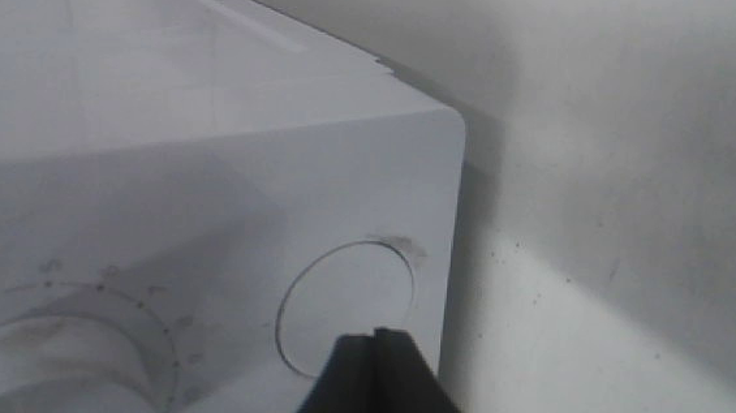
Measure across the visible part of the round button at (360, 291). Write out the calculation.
True size ≈ 3.5 cm
Endpoints: (275, 340), (412, 262)
Apparent size = √((412 − 275)² + (340 − 262)²) = 158 px
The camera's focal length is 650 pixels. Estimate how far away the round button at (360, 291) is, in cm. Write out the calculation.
Distance from the camera = focal length × true size ÷ apparent size = 650 × 3.5 ÷ 158 = 14.4 cm
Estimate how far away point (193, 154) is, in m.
0.115
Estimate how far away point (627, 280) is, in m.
0.131
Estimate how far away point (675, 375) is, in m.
0.124
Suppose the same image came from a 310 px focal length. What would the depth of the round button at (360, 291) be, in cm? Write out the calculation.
Distance from the camera = focal length × true size ÷ apparent size = 310 × 3.5 ÷ 158 = 6.9 cm
